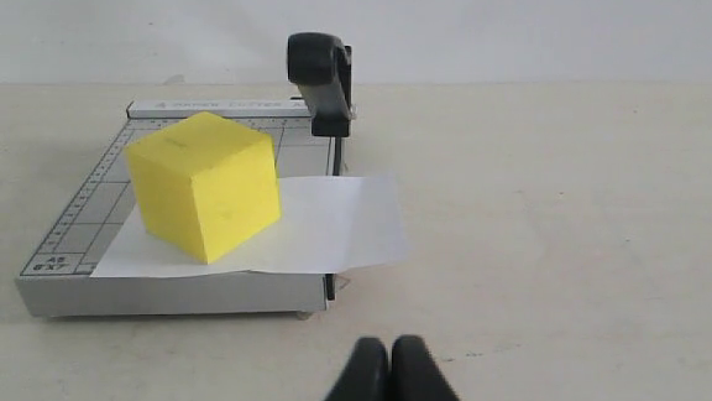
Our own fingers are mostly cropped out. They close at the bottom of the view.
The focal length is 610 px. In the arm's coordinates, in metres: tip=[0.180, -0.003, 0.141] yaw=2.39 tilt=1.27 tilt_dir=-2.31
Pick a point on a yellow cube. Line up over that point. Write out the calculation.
Yellow cube: at (204, 175)
Spot straight below the gripper: below the image
Offset right in the image ≈ -0.101 m
Offset up in the image ≈ 0.205 m
Image right, in the arm's axes = (cos(yaw), sin(yaw)) = (cos(2.39), sin(2.39)) = (-0.731, 0.683)
Image up, in the arm's axes = (-sin(yaw), cos(yaw)) = (-0.683, -0.731)
Move = offset right × image right + offset up × image up = -0.101 × (-0.731, 0.683) + 0.205 × (-0.683, -0.731) = (-0.066, -0.219) m
Goal = tip + move = (0.180, -0.003) + (-0.066, -0.219) = (0.114, -0.222) m
Length of the move = √((-0.066)² + (-0.219)²) = 0.229 m
Lined up before the move (within 0.02 m)? 0.229 ≥ 0.02, so no
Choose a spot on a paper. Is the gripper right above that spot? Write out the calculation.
Paper: at (339, 224)
Spot straight below the gripper: below the image
Offset right in the image ≈ -0.032 m
Offset up in the image ≈ 0.237 m
Image right, in the arm's axes = (cos(yaw), sin(yaw)) = (cos(2.39), sin(2.39)) = (-0.731, 0.683)
Image up, in the arm's axes = (-sin(yaw), cos(yaw)) = (-0.683, -0.731)
Move = offset right × image right + offset up × image up = -0.032 × (-0.731, 0.683) + 0.237 × (-0.683, -0.731) = (-0.138, -0.195) m
Goal = tip + move = (0.180, -0.003) + (-0.138, -0.195) = (0.042, -0.198) m
Length of the move = √((-0.138)² + (-0.195)²) = 0.239 m
Lined up (within 0.02 m)? 0.239 ≥ 0.02, so no
